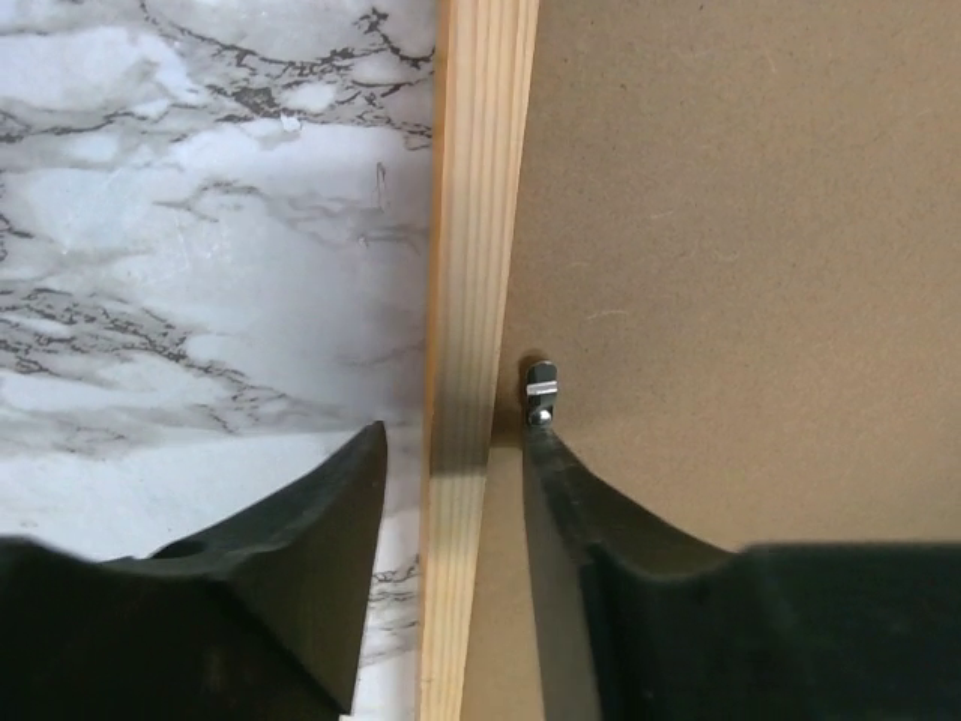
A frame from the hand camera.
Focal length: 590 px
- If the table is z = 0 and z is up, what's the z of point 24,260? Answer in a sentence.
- Its height is 0 centimeters.
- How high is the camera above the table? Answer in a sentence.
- It's 13 centimeters up.
